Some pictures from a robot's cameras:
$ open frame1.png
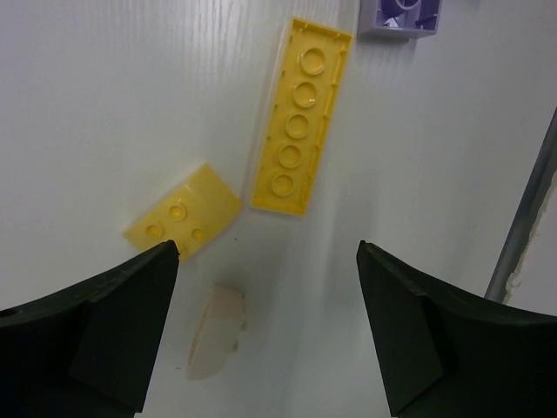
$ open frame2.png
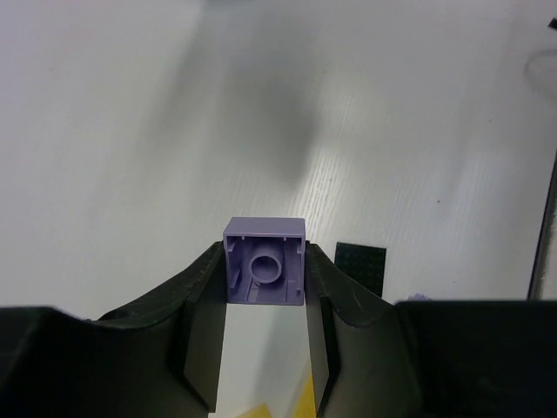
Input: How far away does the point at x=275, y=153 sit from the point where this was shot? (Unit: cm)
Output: 35.1
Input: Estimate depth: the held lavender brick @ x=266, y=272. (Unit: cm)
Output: 13.4
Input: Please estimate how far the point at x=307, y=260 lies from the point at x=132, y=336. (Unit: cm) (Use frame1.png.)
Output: 12.5
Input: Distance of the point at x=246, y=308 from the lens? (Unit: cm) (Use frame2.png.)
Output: 32.8
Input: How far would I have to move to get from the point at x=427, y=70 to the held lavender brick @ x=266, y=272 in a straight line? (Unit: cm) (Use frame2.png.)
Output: 31.6
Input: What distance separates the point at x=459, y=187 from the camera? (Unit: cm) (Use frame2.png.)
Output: 32.7
